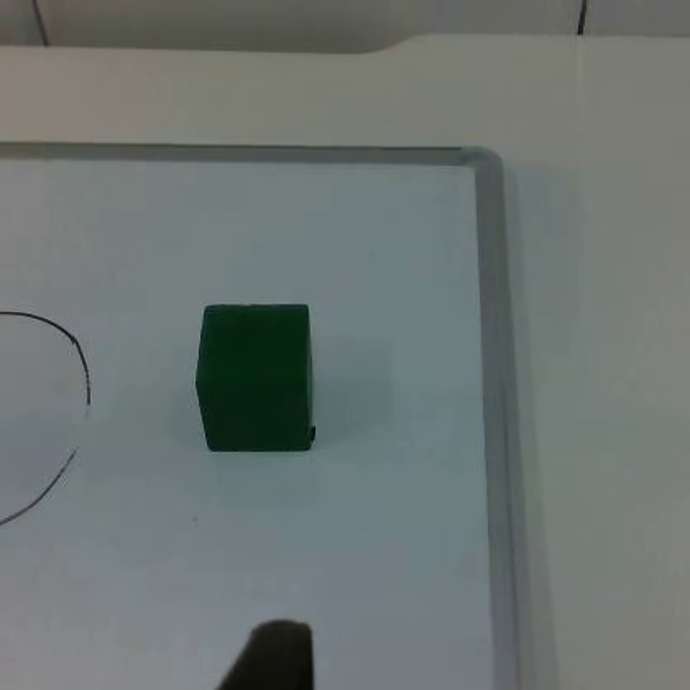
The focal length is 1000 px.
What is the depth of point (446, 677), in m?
0.396
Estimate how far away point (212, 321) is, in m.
0.450
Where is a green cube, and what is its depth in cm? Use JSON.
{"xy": [255, 352], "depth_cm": 43.8}
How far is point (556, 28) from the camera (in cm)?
70.7
